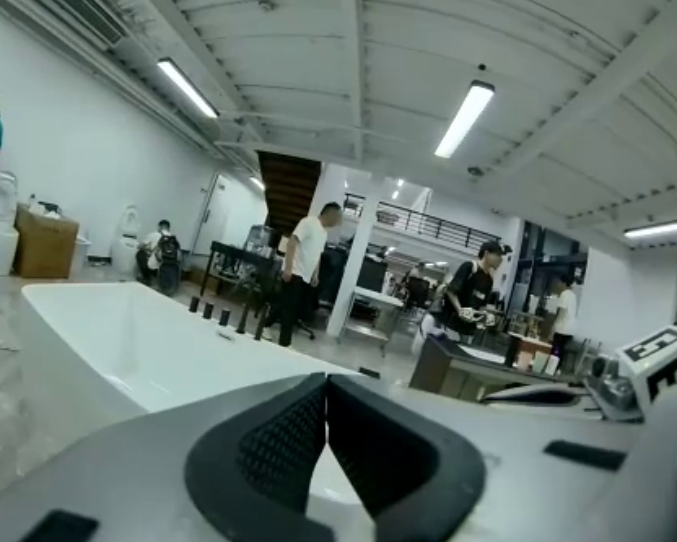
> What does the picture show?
A wide-angle view from behind a black gripper shows a white bathtub in a bright workshop-like room with several people, desks, a staircase and an upper level with a railing.
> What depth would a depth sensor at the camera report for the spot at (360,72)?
6.0 ft.
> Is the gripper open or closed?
The gripper looks closed, with its two black fingers meeting at the tips.
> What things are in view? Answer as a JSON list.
["gripper", "bathtub", "people", "cardboard box", "toilet", "desks", "staircase", "railing", "pillar", "ceiling lights", "backpack", "black-and-white marker"]
